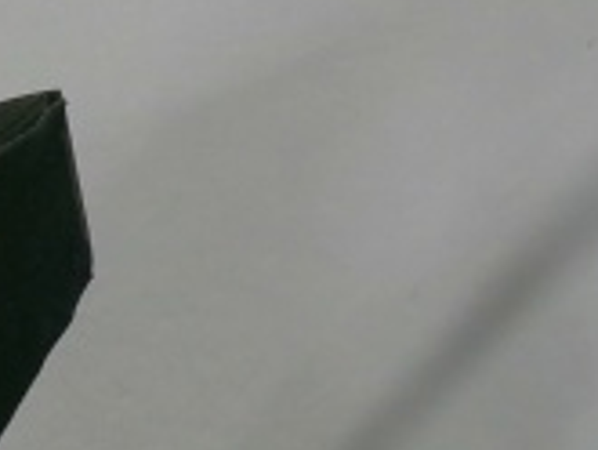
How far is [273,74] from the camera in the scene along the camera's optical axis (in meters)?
0.215

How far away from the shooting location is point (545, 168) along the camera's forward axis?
0.188 meters

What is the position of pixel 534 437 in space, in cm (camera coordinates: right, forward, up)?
(5.0, 16.2, -4.5)

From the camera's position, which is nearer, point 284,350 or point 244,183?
point 284,350

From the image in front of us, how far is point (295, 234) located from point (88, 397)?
0.198 ft

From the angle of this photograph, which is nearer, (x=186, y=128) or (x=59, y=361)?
(x=59, y=361)

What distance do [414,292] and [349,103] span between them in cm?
5.6

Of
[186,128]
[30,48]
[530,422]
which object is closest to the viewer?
[530,422]

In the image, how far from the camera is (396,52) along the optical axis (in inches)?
8.31

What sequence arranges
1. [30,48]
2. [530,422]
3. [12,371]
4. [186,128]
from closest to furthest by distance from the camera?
1. [12,371]
2. [530,422]
3. [186,128]
4. [30,48]

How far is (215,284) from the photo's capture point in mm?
191

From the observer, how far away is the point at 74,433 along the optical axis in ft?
0.597

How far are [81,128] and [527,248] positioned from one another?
0.123 m

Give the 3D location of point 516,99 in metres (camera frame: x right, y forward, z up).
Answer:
(0.056, 0.198, 0.032)

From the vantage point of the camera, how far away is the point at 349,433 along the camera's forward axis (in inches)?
6.69

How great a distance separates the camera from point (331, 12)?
8.70 inches

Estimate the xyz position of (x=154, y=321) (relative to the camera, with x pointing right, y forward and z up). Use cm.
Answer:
(-3.4, 19.0, -2.3)

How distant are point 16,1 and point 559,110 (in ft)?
0.540

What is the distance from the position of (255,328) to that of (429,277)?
4.2 cm

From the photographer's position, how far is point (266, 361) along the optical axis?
18.0cm

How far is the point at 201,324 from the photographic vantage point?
18.7cm

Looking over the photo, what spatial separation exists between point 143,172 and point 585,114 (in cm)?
11.5
